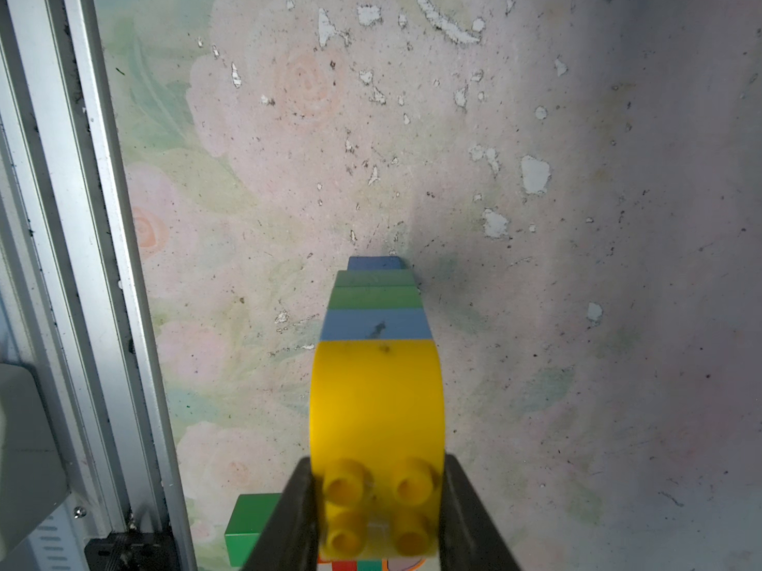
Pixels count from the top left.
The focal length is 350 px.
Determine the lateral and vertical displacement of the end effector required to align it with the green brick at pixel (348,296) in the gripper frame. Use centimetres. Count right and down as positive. (-0.8, -2.4)
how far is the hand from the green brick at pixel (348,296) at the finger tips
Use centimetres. 5.2
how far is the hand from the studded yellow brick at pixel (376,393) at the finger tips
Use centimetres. 2.6
